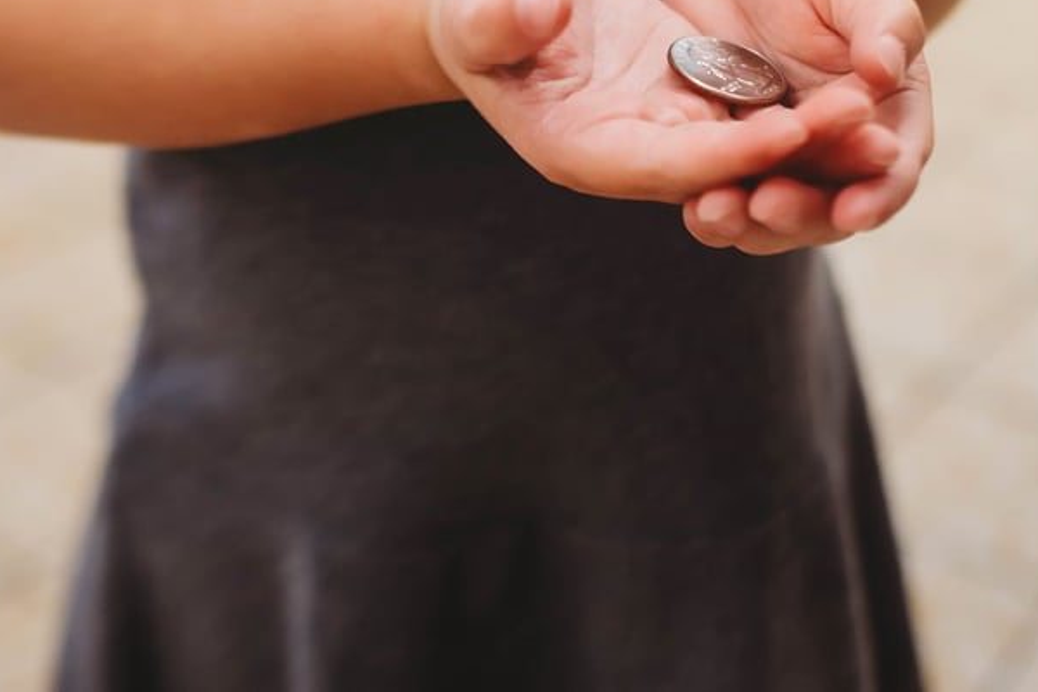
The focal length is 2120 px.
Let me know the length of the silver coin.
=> 2.4 cm
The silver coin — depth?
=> 40.7 cm
